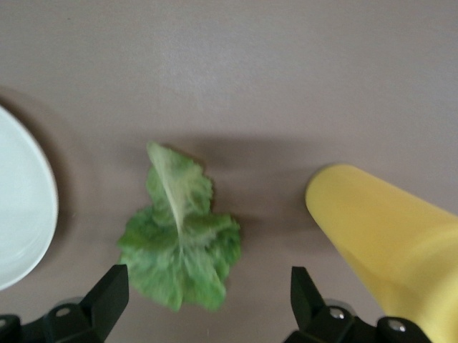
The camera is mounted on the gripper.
[request] With x increasing toward the image's left edge, which of the leaf at (180, 248) or the yellow cylinder at (395, 239) has the larger x?
[reply] The leaf
[request] Shifting the yellow cylinder at (395, 239) which way, left or right in the camera view, would widen the horizontal gap between it and the leaf at (180, 248)?
[reply] Right
[request] If the camera's far clipping plane were pulled steadily inward, which of the yellow cylinder at (395, 239) or the leaf at (180, 248) would get clipped first?
[reply] The leaf
